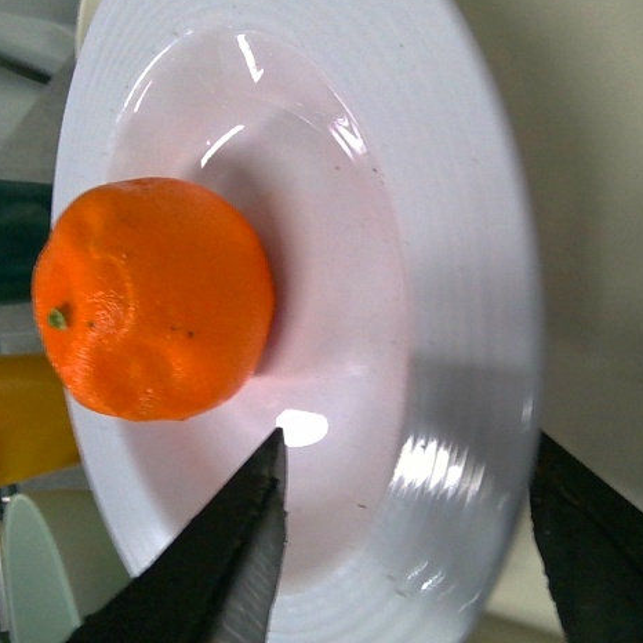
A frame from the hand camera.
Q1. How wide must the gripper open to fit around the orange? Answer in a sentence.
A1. For the orange, the width is 7.0 cm.

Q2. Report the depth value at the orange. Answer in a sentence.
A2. The orange has a depth from the camera of 14.2 cm.

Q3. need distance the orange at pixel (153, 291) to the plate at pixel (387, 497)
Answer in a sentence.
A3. A straight line from the orange at pixel (153, 291) to the plate at pixel (387, 497) would be 7.8 cm long.

